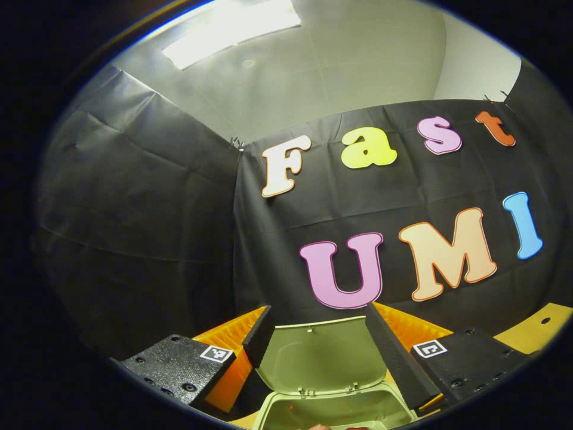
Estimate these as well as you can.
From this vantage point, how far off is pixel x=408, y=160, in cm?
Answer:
About 57.9 cm.
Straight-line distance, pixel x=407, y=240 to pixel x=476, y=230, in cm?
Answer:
About 26.4 cm.
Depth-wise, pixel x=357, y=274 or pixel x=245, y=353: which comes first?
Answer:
Pixel x=245, y=353.
